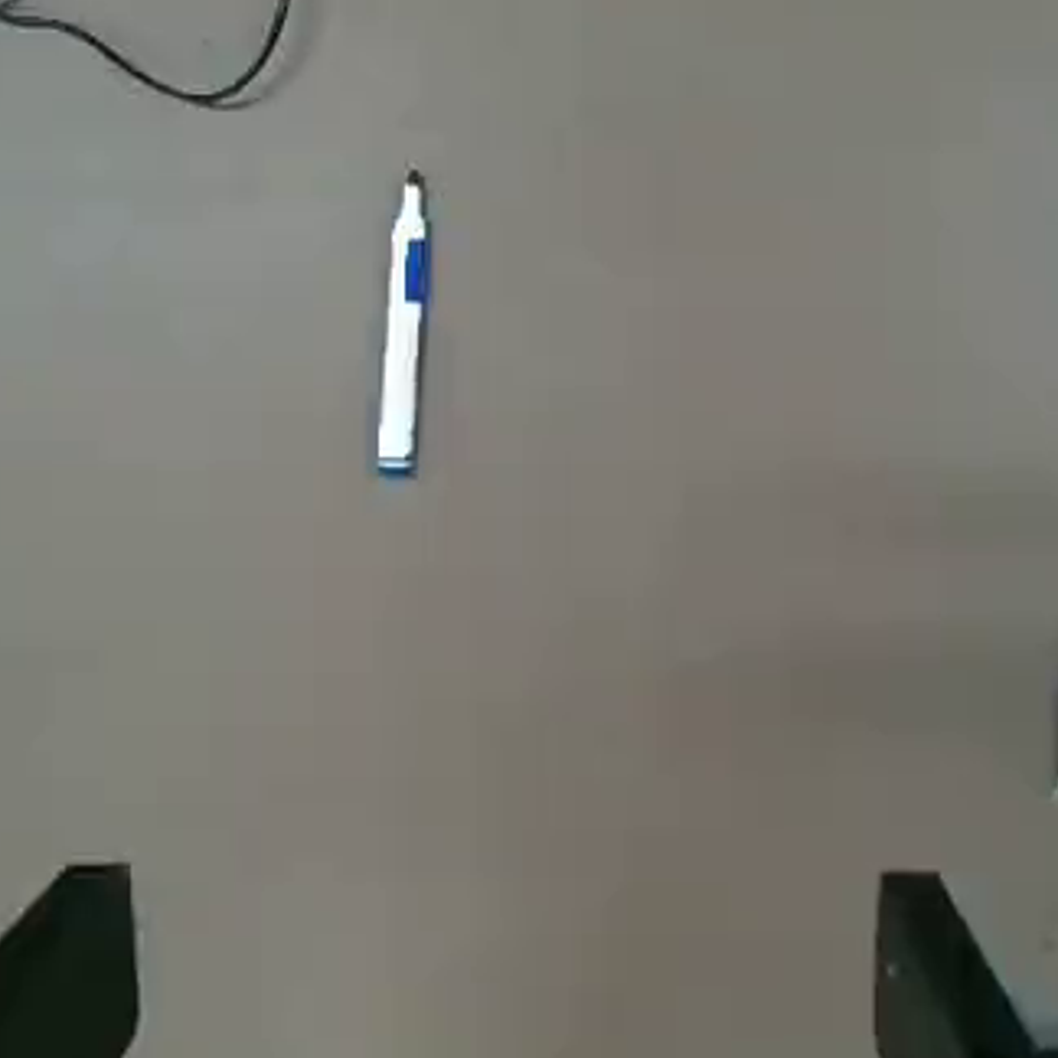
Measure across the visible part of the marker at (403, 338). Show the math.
Physical span ~ 13.6 cm
Opposite edges: (394, 475), (414, 172)
Span in the image = sqrt((414 - 394)**2 + (475 - 172)**2) = 304 px
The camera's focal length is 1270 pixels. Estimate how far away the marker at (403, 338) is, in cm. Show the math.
Depth = focal length * physical span / span in the image = 1270 * 13.6 / 304 = 56.8 cm
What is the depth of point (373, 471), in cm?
58.3
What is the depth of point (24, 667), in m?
0.595
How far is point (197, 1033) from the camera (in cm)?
61.2
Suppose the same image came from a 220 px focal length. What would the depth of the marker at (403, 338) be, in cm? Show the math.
Depth = focal length * physical span / span in the image = 220 * 13.6 / 304 = 9.8 cm
